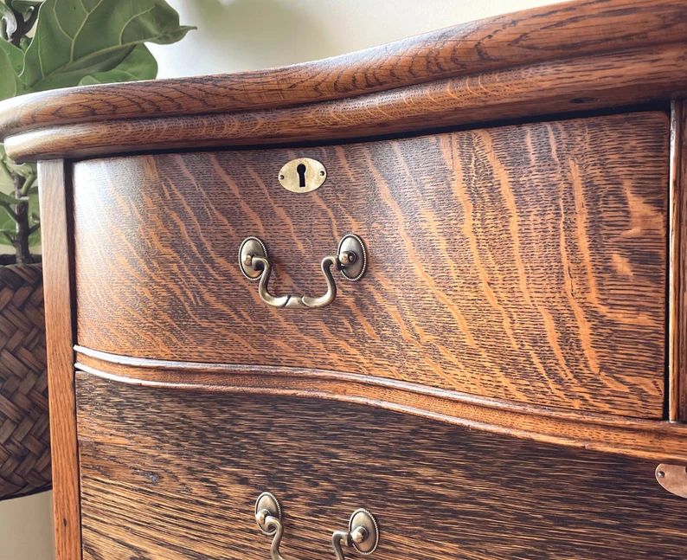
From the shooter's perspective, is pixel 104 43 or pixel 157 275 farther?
pixel 104 43

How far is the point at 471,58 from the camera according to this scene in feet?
1.13

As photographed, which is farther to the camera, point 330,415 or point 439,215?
point 330,415

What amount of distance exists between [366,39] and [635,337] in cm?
70

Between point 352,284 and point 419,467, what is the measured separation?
134 mm

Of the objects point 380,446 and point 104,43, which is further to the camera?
point 104,43

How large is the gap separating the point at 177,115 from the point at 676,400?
37cm

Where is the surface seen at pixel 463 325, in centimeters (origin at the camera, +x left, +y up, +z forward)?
(-7, -3, 40)

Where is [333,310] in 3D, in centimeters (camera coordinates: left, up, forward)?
(1, -2, 46)

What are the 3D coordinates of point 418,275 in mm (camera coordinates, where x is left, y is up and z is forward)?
(-47, 3, 419)

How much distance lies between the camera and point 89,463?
24.2 inches

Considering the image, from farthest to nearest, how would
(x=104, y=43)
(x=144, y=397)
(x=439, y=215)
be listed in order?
(x=104, y=43) > (x=144, y=397) > (x=439, y=215)

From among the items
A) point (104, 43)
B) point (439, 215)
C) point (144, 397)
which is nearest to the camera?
point (439, 215)

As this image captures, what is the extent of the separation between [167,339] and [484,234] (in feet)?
0.90

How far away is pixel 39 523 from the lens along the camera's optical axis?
4.75 ft

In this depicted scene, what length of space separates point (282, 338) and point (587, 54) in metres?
0.28

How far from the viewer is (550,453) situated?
0.41 meters

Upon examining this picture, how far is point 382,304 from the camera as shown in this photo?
1.44 ft

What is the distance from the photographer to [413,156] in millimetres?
418

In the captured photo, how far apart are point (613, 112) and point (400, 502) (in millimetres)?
287

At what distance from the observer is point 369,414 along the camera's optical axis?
480 mm

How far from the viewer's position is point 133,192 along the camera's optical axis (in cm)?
54

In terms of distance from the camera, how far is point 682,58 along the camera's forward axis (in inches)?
11.9
